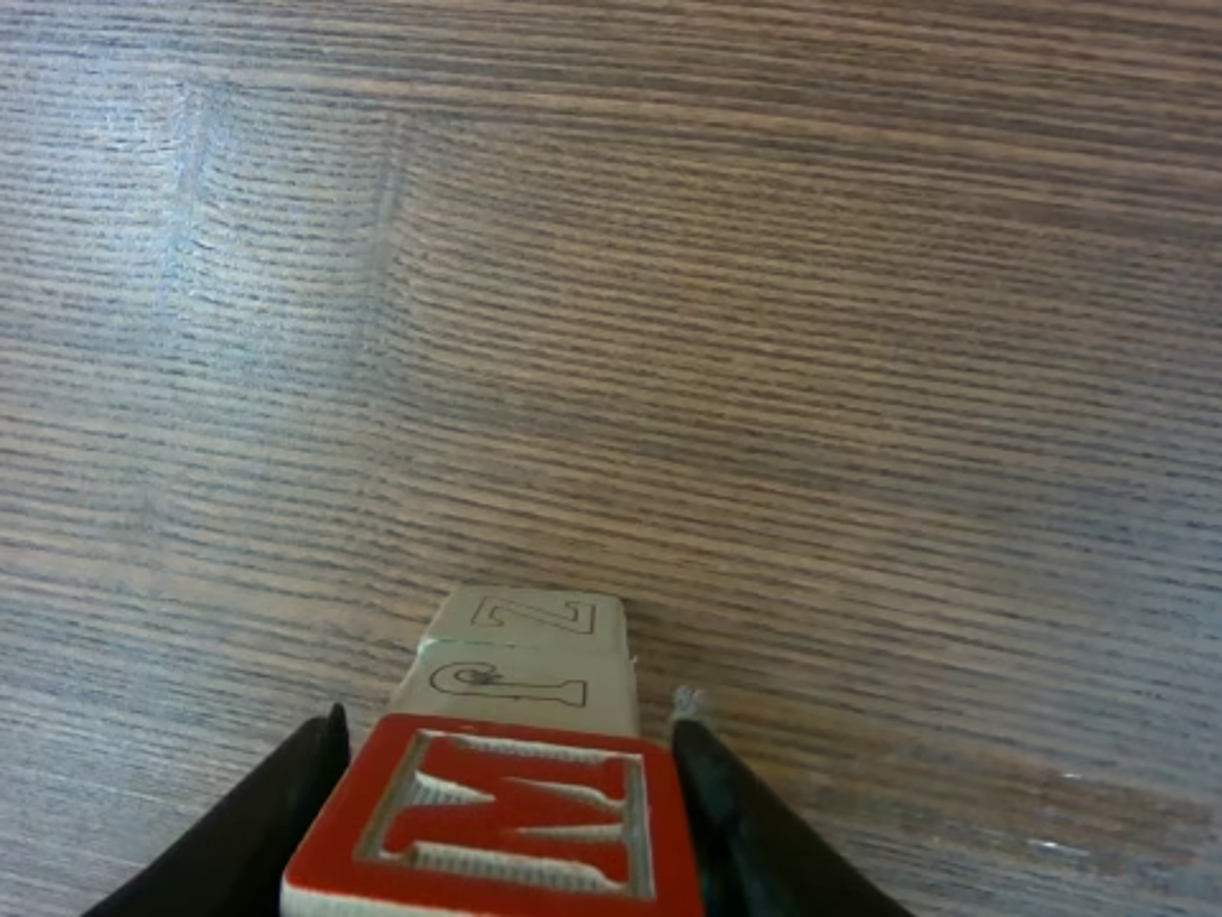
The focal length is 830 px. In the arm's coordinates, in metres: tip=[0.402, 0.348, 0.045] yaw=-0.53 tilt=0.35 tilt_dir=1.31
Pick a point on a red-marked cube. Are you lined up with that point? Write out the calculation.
Red-marked cube: at (500, 818)
Going straight down, the gripper lands at: (536, 621)
Offset right in the image ≈ 0.003 m
Offset up in the image ≈ 0.007 m (as if seen from straight overhead; perspective puts the point's pixel below the landing spot)
Image right, in the arm's axes = (cos(yaw), sin(yaw)) = (cos(-0.53), sin(-0.53)) = (0.863, -0.506)
Image up, in the arm's axes = (-sin(yaw), cos(yaw)) = (0.506, 0.863)
Move = offset right × image right + offset up × image up = 0.003 × (0.863, -0.506) + 0.007 × (0.506, 0.863) = (0.006, 0.005) m
Goal = tip + move = (0.402, 0.348) + (0.006, 0.005) = (0.408, 0.353) m
Distance to move = √(0.006² + 0.005²) = 0.008 m
Lined up (within 0.02 m)? 0.008 < 0.02, so yes
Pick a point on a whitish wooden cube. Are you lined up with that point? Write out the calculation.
Whitish wooden cube: at (546, 689)
Going straight down, the gripper lands at: (536, 621)
Offset right in the image ≈ 0.005 m
Offset up in the image ≈ 0.006 m (as if seen from straight overhead; perspective puts the point's pixel below the landing spot)
Image right, in the arm's axes = (cos(yaw), sin(yaw)) = (cos(-0.53), sin(-0.53)) = (0.863, -0.506)
Image up, in the arm's axes = (-sin(yaw), cos(yaw)) = (0.506, 0.863)
Move = offset right × image right + offset up × image up = 0.005 × (0.863, -0.506) + 0.006 × (0.506, 0.863) = (0.007, 0.003) m
Goal = tip + move = (0.402, 0.348) + (0.007, 0.003) = (0.409, 0.351) m
Distance to move = √(0.007² + 0.003²) = 0.008 m
Lined up (within 0.02 m)? 0.008 < 0.02, so yes
